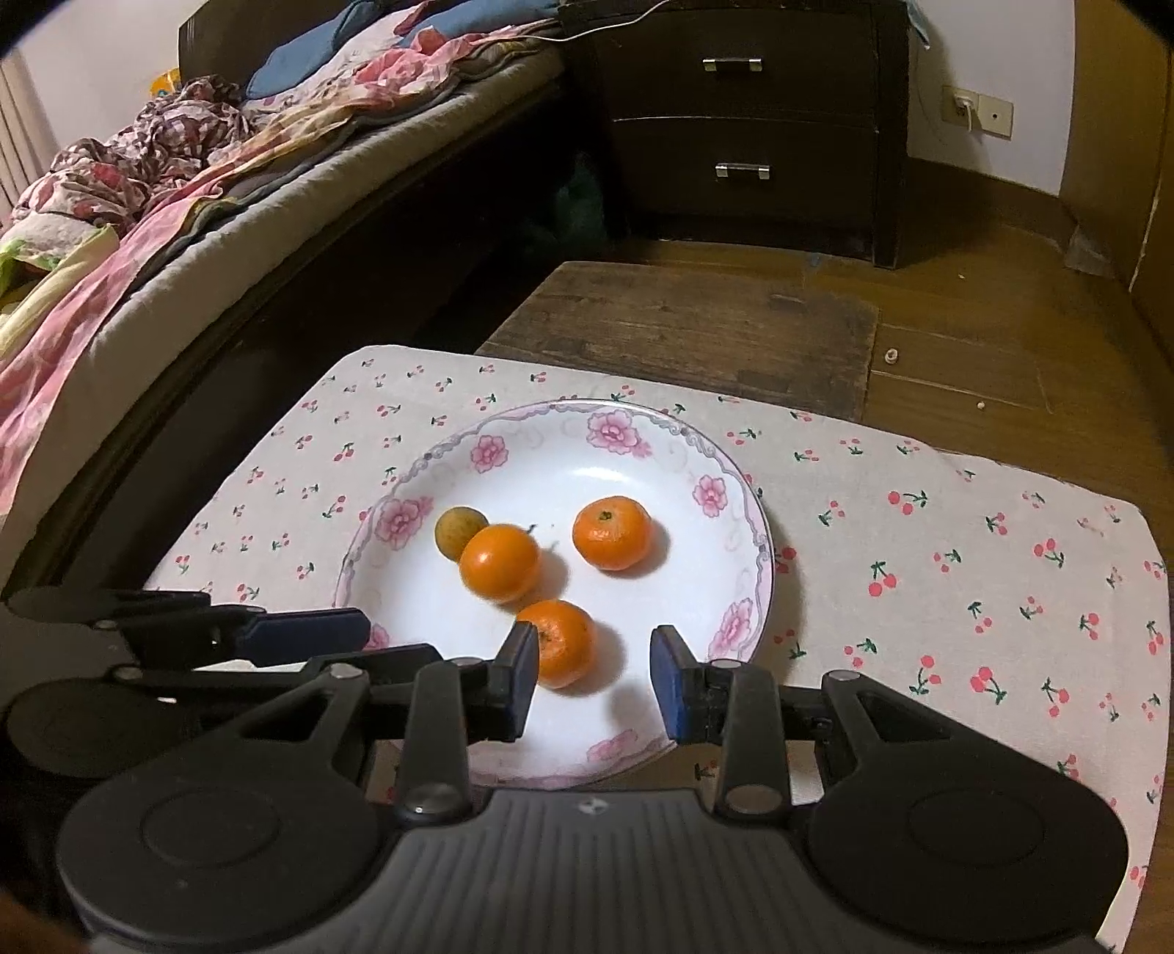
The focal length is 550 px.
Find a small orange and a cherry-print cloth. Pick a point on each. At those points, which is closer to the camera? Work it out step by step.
Small orange: pixel (613, 528), depth ≈ 23.0 cm
Cherry-print cloth: pixel (1009, 597), depth ≈ 19.3 cm
Compare the depths: 19.3 < 23.0
Answer: cherry-print cloth
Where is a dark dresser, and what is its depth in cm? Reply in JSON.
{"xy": [748, 120], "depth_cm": 70.4}
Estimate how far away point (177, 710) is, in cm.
8.9
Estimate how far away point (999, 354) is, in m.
0.649
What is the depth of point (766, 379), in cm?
32.6
